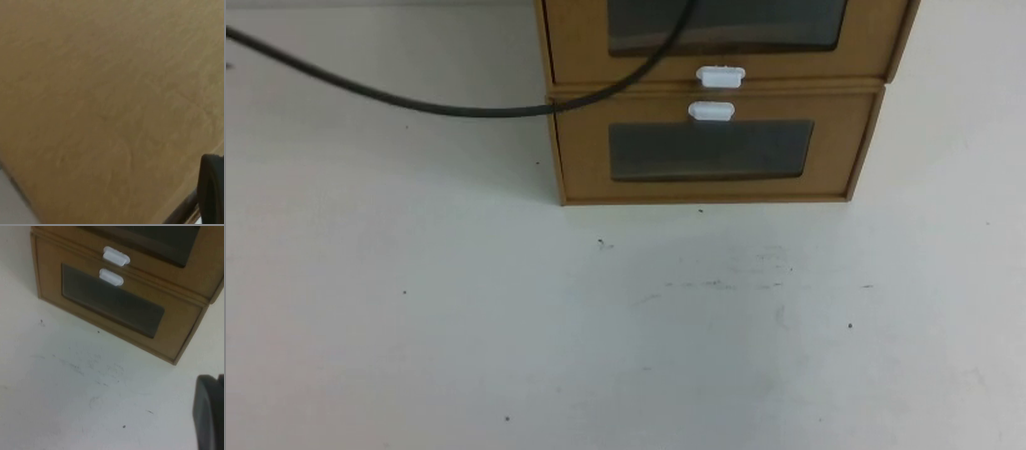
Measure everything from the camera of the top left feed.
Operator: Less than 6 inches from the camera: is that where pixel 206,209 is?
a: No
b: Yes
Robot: b
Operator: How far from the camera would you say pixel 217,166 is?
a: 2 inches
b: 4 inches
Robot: b
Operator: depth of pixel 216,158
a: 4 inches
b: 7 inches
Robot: a
